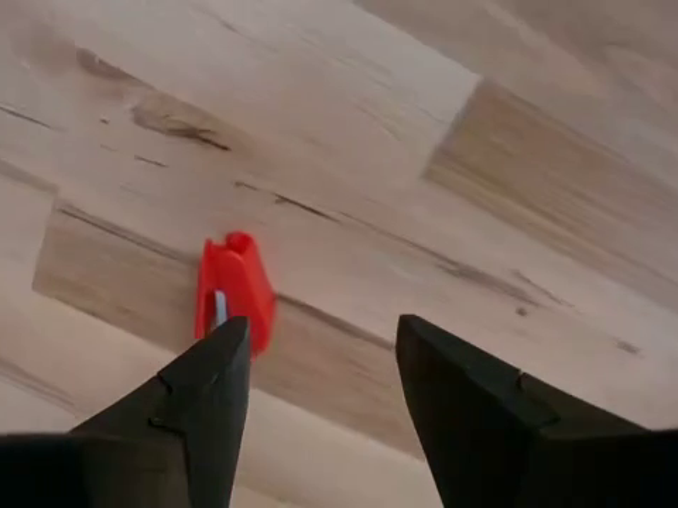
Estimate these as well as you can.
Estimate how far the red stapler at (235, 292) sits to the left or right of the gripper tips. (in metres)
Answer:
Left by 0.027 m
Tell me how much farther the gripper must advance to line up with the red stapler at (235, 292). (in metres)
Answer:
About 0.035 m
